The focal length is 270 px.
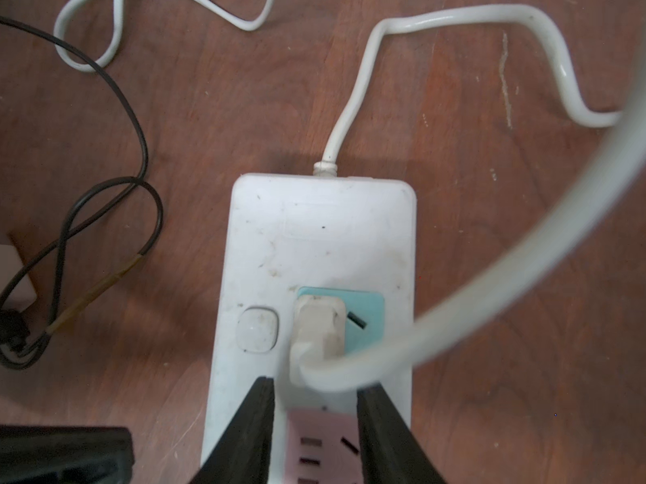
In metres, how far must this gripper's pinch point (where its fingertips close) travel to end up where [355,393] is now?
0.011

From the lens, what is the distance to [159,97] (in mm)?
157

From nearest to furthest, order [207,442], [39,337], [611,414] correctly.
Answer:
[207,442] → [611,414] → [39,337]

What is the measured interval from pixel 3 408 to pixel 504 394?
250mm

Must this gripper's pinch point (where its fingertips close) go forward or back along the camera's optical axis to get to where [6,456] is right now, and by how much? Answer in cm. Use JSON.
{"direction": "back", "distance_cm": 2.3}

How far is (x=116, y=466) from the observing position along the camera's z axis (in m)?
0.087

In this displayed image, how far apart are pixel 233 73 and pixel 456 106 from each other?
0.125m

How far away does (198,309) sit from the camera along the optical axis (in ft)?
0.457

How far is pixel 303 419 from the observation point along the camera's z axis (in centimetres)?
9.6

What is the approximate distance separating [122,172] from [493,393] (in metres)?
0.219

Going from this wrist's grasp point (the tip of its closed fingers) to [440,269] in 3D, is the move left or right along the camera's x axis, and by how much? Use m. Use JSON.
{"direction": "right", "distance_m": 0.057}

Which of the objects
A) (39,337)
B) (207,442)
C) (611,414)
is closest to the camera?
(207,442)

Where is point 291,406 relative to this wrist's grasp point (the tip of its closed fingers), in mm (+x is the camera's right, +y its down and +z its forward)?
(-12, 4, 1)

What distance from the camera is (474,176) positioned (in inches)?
5.42

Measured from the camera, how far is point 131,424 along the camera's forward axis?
135mm

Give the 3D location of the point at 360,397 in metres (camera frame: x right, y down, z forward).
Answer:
(0.012, 0.047, 0.088)

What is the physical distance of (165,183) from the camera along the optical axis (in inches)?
5.91

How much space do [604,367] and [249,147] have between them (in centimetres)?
19.7

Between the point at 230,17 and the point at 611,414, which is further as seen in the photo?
the point at 230,17

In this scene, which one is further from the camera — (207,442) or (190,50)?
(190,50)

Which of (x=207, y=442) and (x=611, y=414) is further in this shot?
(x=611, y=414)

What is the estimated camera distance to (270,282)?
0.102 m

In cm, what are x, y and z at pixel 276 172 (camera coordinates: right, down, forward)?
(-2.5, -3.5, 14.6)

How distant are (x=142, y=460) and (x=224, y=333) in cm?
9.0

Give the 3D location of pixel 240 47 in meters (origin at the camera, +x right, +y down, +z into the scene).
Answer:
(-0.048, -0.105, 0.157)

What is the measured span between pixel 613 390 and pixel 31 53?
0.358m

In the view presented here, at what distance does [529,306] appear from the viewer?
128mm
